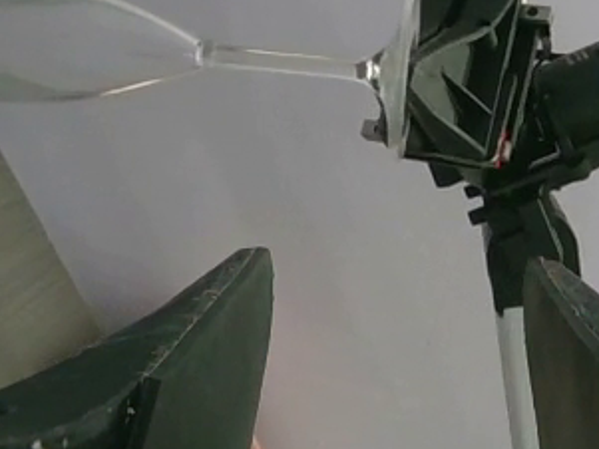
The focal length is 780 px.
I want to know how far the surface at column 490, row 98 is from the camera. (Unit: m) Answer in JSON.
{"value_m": 0.378}
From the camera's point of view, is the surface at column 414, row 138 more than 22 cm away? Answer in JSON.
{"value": true}
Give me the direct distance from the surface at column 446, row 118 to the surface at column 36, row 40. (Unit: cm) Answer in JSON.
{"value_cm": 17.9}
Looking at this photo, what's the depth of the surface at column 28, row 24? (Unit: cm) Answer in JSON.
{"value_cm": 30.2}
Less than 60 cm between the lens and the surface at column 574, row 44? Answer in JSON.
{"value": false}
